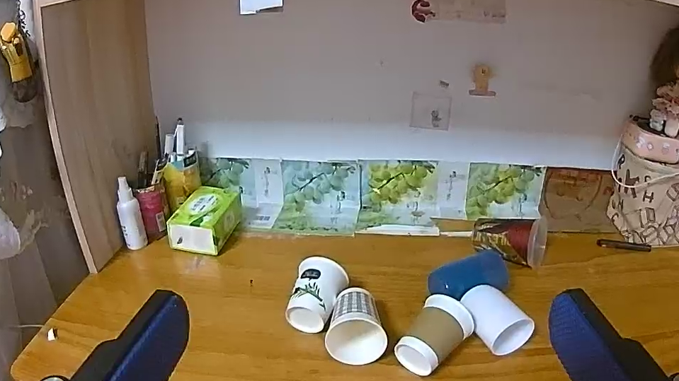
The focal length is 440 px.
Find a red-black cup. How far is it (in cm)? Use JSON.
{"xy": [509, 239], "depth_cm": 65.1}
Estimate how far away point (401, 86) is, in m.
0.768
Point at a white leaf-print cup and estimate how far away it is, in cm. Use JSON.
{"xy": [316, 294], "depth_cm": 53.2}
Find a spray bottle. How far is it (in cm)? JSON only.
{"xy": [129, 204], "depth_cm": 67.1}
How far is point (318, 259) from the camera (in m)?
0.575
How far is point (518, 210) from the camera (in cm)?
84.0
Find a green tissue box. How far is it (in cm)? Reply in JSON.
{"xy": [203, 218], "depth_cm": 68.6}
